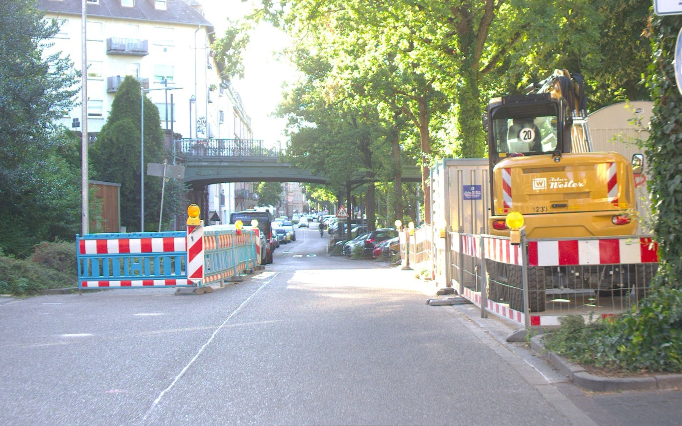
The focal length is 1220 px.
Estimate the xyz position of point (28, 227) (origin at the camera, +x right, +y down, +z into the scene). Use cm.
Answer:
(-856, 50, 3357)

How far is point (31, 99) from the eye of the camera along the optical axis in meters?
32.5

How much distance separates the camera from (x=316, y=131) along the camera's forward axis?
58770 millimetres

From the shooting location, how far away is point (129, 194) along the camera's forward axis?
158 feet

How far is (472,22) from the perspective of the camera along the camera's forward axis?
25197 millimetres

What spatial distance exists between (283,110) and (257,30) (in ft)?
84.5

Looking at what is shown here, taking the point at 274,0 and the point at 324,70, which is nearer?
the point at 274,0

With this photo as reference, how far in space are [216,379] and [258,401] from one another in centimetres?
114

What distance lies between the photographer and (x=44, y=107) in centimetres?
3138

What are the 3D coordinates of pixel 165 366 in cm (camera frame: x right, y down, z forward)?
(-156, 141, 1094)

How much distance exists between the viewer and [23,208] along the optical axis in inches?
1361

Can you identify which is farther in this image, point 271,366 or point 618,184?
point 618,184

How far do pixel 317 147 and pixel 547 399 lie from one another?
58.0 meters

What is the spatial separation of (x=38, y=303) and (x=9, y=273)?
2470mm

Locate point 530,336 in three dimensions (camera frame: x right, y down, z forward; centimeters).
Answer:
(189, 126, 1200)

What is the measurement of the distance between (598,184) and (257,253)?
15.8m

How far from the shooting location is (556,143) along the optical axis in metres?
15.8

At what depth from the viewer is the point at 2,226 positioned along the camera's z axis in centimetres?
3228

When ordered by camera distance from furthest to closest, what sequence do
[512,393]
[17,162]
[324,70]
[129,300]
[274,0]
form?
[324,70] > [17,162] > [274,0] > [129,300] > [512,393]

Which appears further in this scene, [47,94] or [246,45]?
[47,94]

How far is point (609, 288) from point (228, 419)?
8231mm

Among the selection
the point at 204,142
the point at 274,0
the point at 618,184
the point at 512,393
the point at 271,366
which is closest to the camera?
the point at 512,393

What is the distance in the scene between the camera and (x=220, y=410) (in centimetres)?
866
